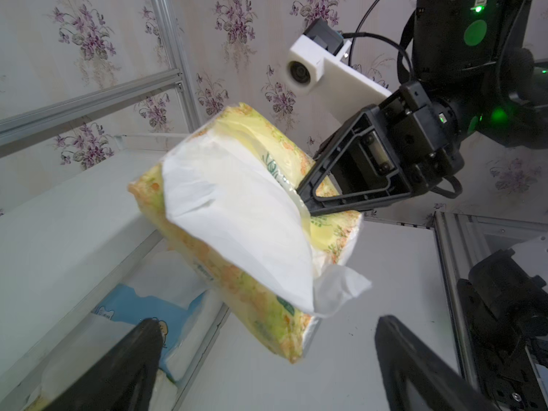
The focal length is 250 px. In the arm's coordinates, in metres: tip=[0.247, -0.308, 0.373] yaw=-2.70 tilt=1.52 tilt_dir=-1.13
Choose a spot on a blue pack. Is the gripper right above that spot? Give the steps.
Blue pack: at (151, 306)
Going straight down, the gripper lands at: (278, 369)
Offset right in the image ~ -0.152 m
Offset up in the image ~ 0.123 m
Image right, in the arm's axes = (cos(yaw), sin(yaw)) = (cos(-2.70), sin(-2.70)) = (-0.904, -0.427)
Image up, in the arm's axes = (-sin(yaw), cos(yaw)) = (0.427, -0.904)
Move = offset right * image right + offset up * image up = -0.152 * (-0.904, -0.427) + 0.123 * (0.427, -0.904) = (0.190, -0.046) m
New position = tip + move = (0.247, -0.308) + (0.190, -0.046) = (0.437, -0.354) m
Distance to move = sqrt(0.190**2 + (-0.046)**2) = 0.195 m
Lined up (within 0.02 m)? 0.195 >= 0.02, so no
